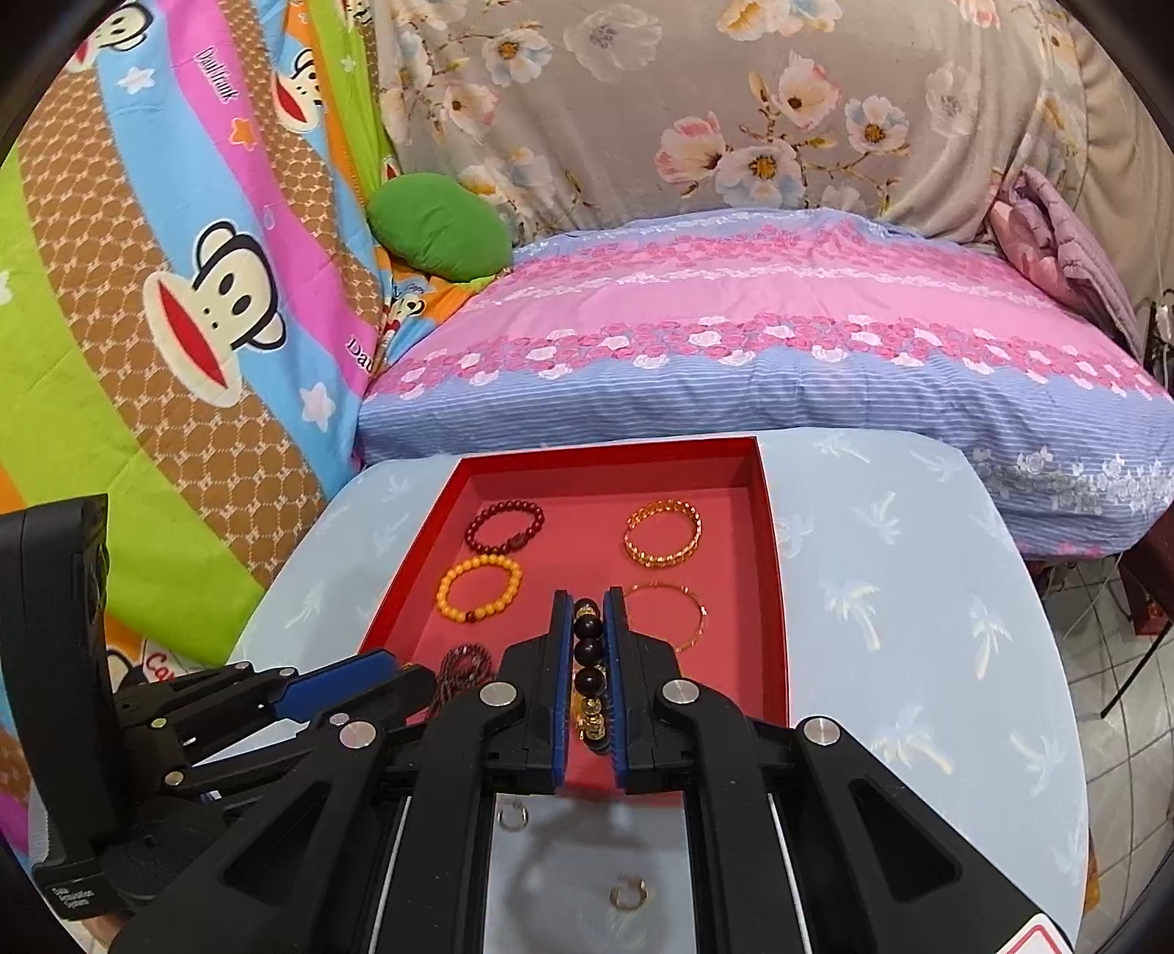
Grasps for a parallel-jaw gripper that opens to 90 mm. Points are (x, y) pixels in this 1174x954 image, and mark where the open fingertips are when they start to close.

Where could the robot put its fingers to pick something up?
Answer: [[610, 542], [715, 525]]

